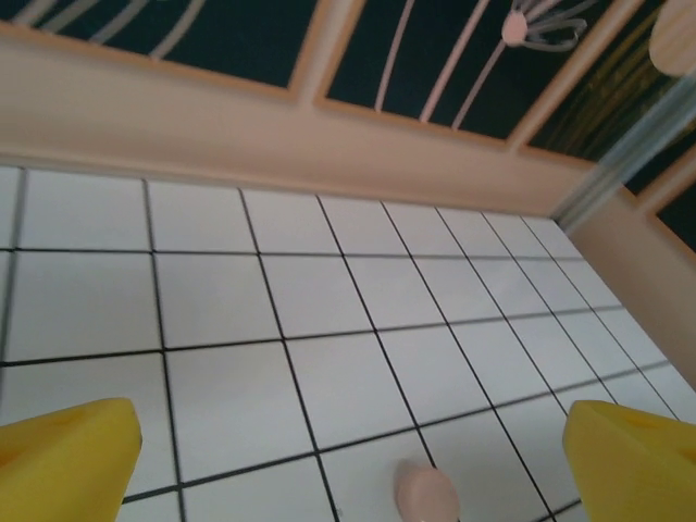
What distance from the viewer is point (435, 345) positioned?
0.457 metres

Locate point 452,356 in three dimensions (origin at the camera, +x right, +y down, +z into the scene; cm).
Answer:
(11.3, 9.8, 45.6)

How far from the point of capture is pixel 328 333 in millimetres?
407

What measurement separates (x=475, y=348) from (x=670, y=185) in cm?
50.3

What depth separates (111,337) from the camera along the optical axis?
319 millimetres

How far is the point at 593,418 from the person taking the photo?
8.1 centimetres

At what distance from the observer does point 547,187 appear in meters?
0.766

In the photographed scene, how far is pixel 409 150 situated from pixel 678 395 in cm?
49.9

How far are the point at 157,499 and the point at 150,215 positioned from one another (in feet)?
0.825

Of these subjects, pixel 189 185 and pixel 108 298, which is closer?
pixel 108 298

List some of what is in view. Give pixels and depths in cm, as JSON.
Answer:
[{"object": "pink case", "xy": [426, 493], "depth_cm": 32.0}]

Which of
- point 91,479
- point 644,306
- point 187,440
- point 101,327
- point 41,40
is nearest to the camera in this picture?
point 91,479

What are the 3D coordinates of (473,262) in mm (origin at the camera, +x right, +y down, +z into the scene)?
(176, -1, 591)

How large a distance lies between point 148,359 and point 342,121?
33.6 cm

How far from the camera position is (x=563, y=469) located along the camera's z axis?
1.365 feet

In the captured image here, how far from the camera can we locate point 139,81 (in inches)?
15.65

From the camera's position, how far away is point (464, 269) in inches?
22.54

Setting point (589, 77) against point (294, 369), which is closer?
point (294, 369)
